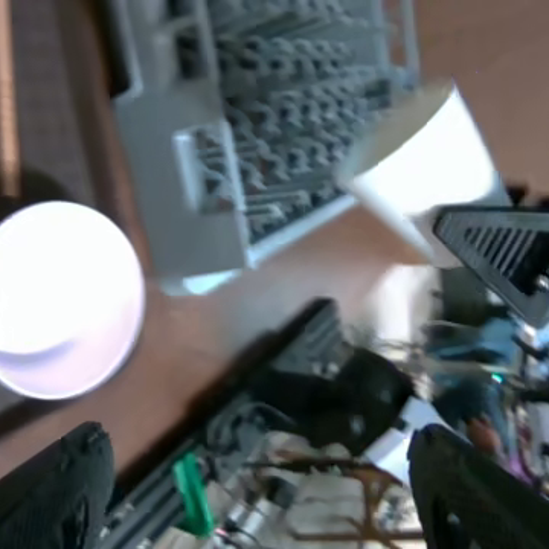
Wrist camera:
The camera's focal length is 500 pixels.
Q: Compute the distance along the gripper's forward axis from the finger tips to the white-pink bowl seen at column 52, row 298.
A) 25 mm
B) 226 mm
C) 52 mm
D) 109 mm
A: B) 226 mm
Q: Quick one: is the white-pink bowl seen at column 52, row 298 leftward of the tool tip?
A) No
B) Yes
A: B) Yes
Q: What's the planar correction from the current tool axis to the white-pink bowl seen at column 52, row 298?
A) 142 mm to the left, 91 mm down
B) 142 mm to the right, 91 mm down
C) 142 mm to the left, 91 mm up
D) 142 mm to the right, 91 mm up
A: A) 142 mm to the left, 91 mm down
